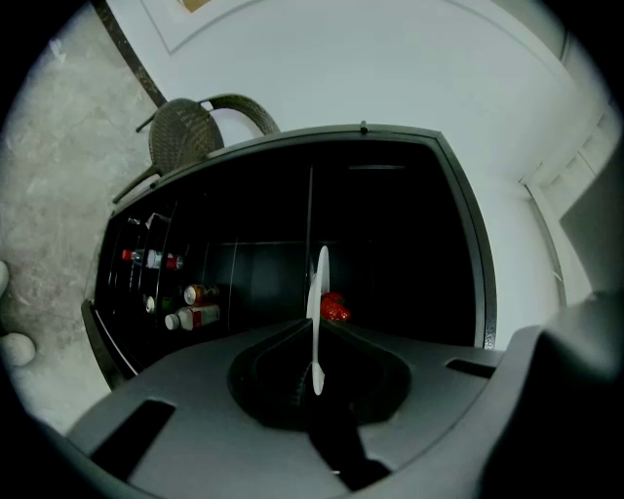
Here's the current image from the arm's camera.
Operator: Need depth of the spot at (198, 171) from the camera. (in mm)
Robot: Roughly 177 millimetres from the viewpoint.
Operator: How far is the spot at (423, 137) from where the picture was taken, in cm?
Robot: Maybe 12.8 centimetres.
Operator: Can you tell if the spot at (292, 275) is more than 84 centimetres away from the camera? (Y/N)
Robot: N
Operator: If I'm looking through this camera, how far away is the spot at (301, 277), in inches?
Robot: 16.5 inches from the camera.
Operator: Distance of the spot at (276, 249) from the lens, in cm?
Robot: Roughly 44.5 centimetres from the viewpoint.
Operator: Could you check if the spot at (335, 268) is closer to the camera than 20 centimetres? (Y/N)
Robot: N
